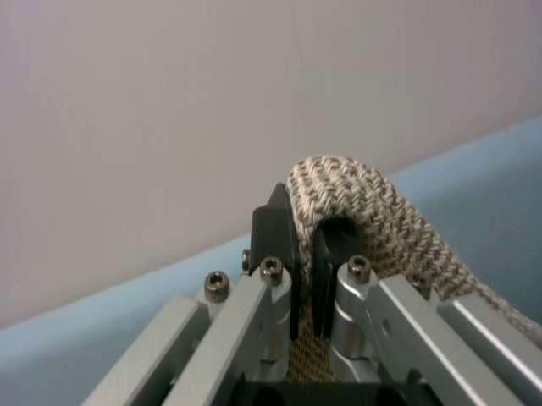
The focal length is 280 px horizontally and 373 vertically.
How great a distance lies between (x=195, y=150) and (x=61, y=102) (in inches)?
11.57

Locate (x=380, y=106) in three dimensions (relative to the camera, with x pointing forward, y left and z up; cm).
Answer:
(67.0, -27.5, 17.5)

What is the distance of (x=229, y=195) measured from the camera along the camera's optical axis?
27.05 inches

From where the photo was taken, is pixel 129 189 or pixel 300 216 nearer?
pixel 300 216

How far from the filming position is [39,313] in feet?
2.327

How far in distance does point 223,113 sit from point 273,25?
0.183 meters

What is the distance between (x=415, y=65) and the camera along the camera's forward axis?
0.654 meters

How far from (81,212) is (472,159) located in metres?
0.917

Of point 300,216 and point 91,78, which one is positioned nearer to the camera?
point 300,216

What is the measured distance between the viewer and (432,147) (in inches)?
27.71

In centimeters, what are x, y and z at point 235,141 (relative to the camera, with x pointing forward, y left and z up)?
(65.8, 7.8, 10.9)

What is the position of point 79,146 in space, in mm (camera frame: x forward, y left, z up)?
(626, 431, 96)

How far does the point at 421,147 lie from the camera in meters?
0.702

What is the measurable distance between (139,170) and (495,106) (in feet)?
2.935

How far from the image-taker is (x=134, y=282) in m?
0.656

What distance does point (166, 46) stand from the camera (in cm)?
59.5

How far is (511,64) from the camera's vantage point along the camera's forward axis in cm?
67.4

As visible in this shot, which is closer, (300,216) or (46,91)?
(300,216)

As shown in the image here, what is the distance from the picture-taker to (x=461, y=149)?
64.9 centimetres

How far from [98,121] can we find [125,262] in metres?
0.266

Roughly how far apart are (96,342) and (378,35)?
81.9 centimetres
